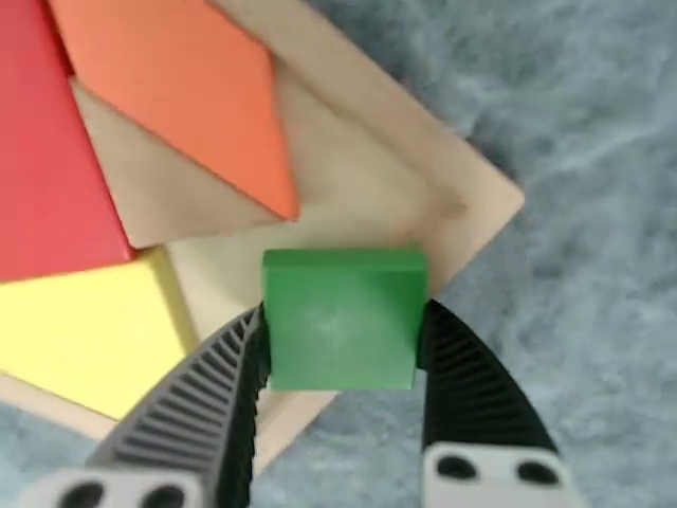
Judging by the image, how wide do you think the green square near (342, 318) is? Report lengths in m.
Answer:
Looks like 0.037 m.
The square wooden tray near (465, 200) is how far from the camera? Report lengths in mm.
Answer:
It's about 111 mm away.
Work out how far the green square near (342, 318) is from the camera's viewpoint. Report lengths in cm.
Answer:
11.3 cm or so.
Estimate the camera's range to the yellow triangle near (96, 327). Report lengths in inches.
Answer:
Depth: 4.9 in.
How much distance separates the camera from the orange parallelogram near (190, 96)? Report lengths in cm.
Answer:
It's roughly 9.7 cm from the lens.
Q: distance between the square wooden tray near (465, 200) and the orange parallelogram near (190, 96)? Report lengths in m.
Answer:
Looks like 0.064 m.
